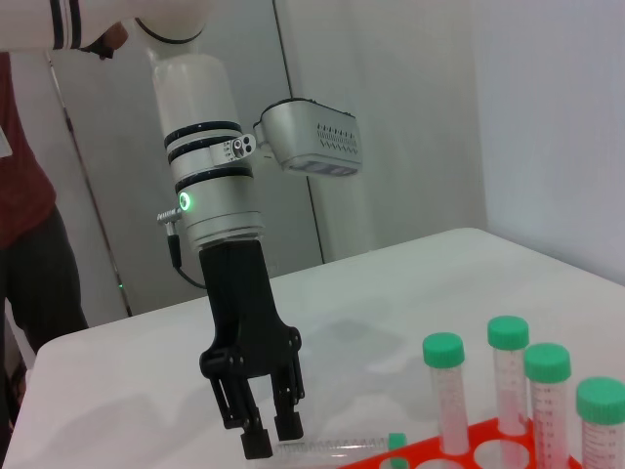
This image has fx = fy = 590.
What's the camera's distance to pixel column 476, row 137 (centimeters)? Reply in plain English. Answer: Measured from the camera, pixel column 476, row 137 is 105 centimeters away.
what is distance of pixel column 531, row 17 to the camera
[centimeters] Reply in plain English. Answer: Pixel column 531, row 17 sits 69 centimeters from the camera.
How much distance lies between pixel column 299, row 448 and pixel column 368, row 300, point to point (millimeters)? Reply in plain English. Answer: As the crow flies, pixel column 299, row 448 to pixel column 368, row 300 is 278 millimeters.
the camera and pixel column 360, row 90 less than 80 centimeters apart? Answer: Nope
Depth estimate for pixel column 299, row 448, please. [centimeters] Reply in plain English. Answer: From where the picture was taken, pixel column 299, row 448 is about 46 centimeters away.
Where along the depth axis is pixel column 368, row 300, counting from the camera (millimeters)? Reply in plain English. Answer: The range from the camera to pixel column 368, row 300 is 716 millimeters.
